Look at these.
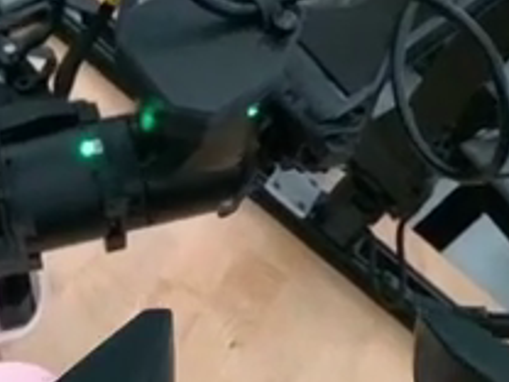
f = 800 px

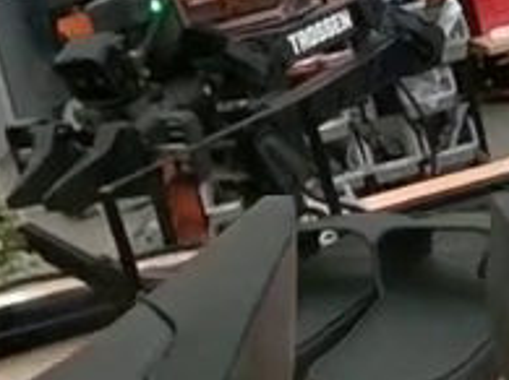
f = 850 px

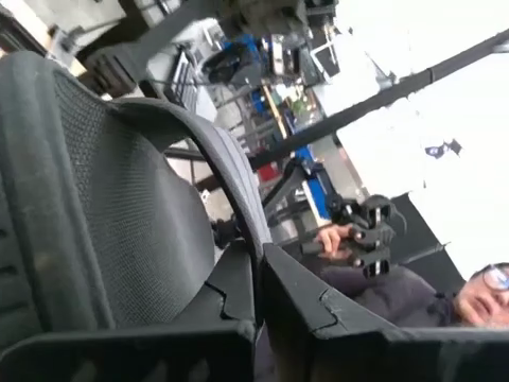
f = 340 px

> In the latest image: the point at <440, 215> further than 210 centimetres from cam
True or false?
true
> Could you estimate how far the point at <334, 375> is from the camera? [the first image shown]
Somewhere near 67.6 centimetres.
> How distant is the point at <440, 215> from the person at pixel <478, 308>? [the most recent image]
Roughly 364.4 centimetres.
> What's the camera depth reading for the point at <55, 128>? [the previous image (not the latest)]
That's 67.0 centimetres.
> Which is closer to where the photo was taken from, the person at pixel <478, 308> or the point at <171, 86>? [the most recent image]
The person at pixel <478, 308>, it seems.
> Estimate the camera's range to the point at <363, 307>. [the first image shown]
Looks like 77.1 centimetres.
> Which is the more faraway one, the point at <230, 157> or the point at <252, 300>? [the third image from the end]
The point at <252, 300> is further away.
